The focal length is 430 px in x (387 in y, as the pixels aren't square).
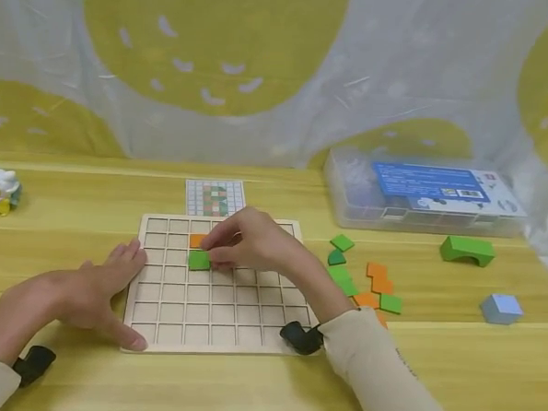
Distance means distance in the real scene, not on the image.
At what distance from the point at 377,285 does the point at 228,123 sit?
33.4cm

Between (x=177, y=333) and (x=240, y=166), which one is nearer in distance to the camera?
(x=177, y=333)

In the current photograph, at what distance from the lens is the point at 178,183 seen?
67.2 centimetres

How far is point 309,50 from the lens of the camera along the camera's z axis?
59.2cm

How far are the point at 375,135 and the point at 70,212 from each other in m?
0.478

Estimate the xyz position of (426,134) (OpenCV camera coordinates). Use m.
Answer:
(0.241, -0.125, 0.718)

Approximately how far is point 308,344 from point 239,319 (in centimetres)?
8.7

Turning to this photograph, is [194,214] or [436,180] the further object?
[436,180]

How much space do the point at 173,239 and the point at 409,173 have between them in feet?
1.277

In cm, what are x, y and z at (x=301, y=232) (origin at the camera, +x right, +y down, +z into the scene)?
(3.9, 4.3, 62.8)

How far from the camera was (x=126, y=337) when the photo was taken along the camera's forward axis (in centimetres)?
44.7

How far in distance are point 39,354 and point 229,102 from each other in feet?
1.410

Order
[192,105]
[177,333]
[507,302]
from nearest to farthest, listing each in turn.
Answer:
1. [177,333]
2. [507,302]
3. [192,105]

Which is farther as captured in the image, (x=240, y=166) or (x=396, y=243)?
(x=240, y=166)

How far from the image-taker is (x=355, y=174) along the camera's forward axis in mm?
698

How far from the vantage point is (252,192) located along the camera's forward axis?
678 mm

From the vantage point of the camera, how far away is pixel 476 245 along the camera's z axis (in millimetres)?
619

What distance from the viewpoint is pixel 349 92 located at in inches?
25.43

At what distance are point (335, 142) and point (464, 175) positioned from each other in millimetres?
217

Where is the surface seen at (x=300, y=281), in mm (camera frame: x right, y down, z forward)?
(26, 85, 438)

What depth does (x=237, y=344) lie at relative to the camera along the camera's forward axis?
477 millimetres

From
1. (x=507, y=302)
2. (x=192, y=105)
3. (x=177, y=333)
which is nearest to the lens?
(x=177, y=333)

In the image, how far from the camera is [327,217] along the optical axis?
66.3 centimetres
